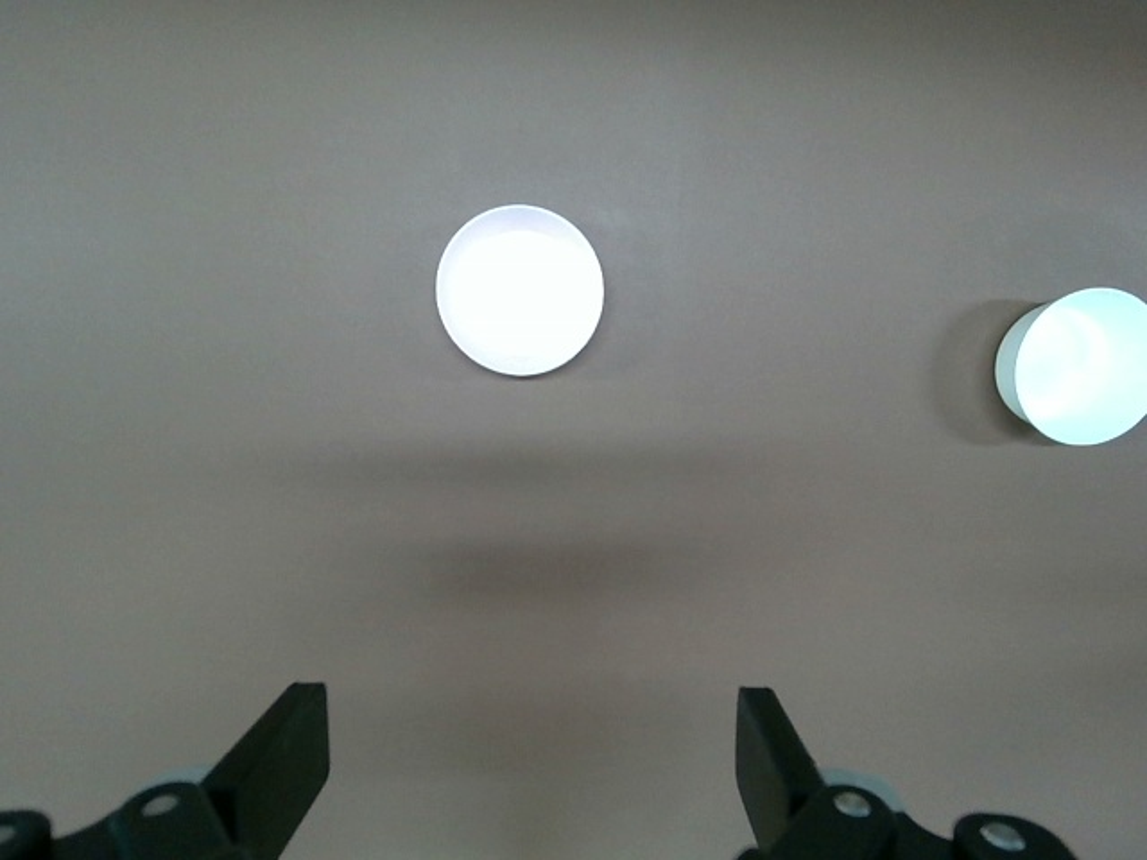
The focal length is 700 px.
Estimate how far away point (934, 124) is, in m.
0.524
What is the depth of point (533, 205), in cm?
52.6
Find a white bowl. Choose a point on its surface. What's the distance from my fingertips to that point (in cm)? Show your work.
Where the fingertips would meet: pixel (535, 700), depth ≈ 16.4 cm
White bowl: pixel (1076, 366), depth ≈ 54.7 cm
Ahead = object depth - fingertip depth = 54.7 - 16.4 = 38.3 cm
Right of the fingertips ≈ 40.5 cm
Down from the fingertips ≈ -11.9 cm
Distance = √(ahead² + right² + down²) = √(38.3² + 40.5² + (-11.9)²) = 57.0 cm
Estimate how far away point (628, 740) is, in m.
0.596
